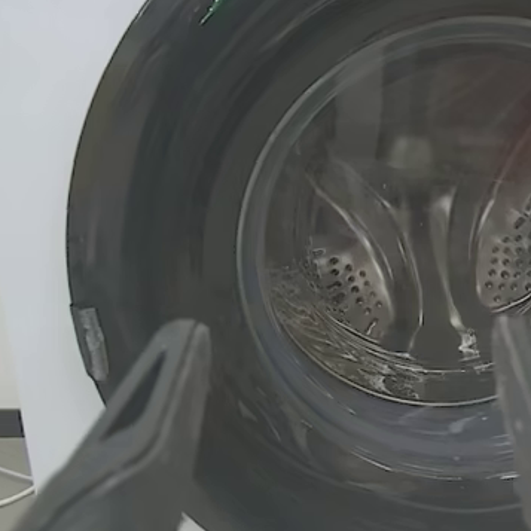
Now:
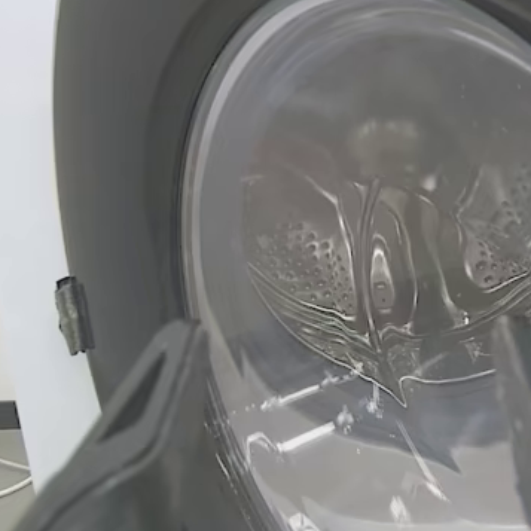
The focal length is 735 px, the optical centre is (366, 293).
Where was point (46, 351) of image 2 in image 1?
[53, 361]
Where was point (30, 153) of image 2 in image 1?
[49, 171]
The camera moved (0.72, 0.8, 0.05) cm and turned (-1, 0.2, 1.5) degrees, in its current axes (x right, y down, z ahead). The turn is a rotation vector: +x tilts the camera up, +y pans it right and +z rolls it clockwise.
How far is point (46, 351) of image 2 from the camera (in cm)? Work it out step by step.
Same point in image 1: (53, 361)
Lens distortion: small
With the camera's turn undone = (53, 361) rotated by (1, -0.2, -1.5) degrees = (52, 356)
Shift in x = 52 - 46 = 6 px, too small to triangulate
Depth by eye: about 49.2 cm
